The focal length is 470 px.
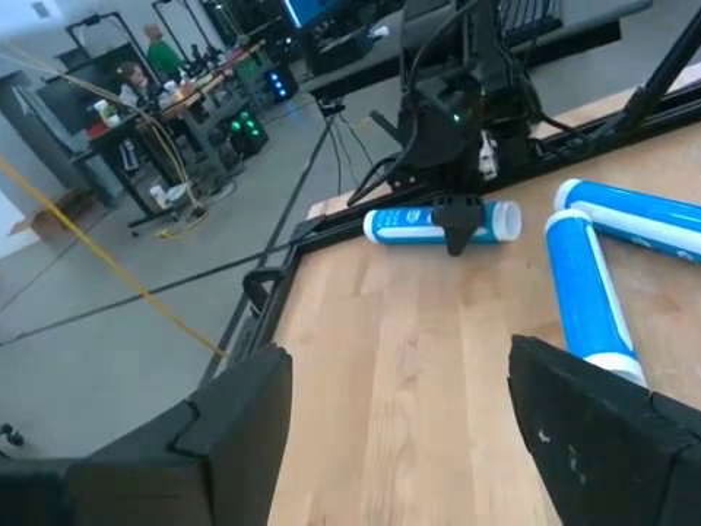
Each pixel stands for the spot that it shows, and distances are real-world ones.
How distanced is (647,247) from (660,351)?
0.133 m

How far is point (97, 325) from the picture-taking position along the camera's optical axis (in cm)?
338.2

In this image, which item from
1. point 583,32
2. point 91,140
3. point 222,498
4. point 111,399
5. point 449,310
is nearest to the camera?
point 222,498

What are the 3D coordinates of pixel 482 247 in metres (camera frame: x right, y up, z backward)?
(0.165, 0.019, -0.589)

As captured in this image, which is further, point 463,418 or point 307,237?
point 307,237

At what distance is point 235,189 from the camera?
14.955ft

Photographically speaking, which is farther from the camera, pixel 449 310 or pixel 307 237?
pixel 307 237

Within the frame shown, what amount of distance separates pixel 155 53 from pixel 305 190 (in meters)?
2.780

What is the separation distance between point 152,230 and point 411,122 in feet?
15.517

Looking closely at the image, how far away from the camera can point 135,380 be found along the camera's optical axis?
8.345ft

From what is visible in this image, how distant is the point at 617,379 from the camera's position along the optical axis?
7.8cm

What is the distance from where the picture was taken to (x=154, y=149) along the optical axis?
4575mm

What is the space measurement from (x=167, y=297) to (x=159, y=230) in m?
1.613

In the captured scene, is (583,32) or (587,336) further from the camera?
(583,32)

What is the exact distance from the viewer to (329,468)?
0.428m

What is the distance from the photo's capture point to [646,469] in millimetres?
61

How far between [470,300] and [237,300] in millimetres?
2372

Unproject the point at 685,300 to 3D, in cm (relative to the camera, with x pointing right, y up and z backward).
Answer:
(28.7, -3.2, -39.9)

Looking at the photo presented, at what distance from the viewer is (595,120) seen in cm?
67.3

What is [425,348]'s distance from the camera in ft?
1.626

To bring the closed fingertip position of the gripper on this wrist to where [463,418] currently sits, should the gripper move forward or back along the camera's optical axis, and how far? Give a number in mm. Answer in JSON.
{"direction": "forward", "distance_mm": 297}

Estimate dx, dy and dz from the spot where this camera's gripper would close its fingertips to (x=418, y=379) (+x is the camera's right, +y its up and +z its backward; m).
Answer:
(0.057, -0.095, -0.357)

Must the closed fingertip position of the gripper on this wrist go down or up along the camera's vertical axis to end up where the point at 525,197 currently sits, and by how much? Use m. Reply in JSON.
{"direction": "up", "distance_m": 0.108}

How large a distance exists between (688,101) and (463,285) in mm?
412

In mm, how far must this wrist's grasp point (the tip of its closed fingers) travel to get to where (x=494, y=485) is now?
297

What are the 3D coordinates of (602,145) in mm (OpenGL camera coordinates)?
(337, 157, -628)

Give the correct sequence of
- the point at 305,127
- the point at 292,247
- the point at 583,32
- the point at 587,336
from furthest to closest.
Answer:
the point at 305,127, the point at 583,32, the point at 292,247, the point at 587,336
